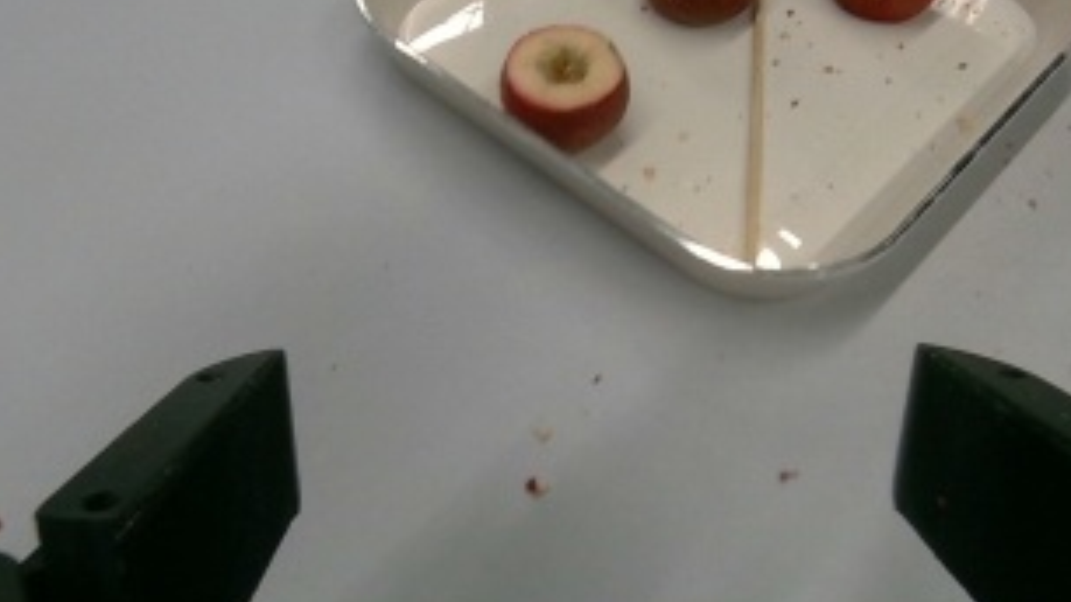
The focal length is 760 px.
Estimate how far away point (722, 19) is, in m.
0.20
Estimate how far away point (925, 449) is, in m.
0.09
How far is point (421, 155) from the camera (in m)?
0.19
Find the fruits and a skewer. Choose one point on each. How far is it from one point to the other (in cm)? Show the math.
Fruits: at (568, 89), depth ~ 16.8 cm
Skewer: at (754, 120), depth ~ 18.4 cm
Difference across the image ~ 4.6 cm
Depth difference = 18.4 - 16.8 = 1.6 cm
Straight-line distance = sqrt(difference across the image**2 + depth difference**2) = sqrt(4.6**2 + 1.6**2) = 4.9 cm
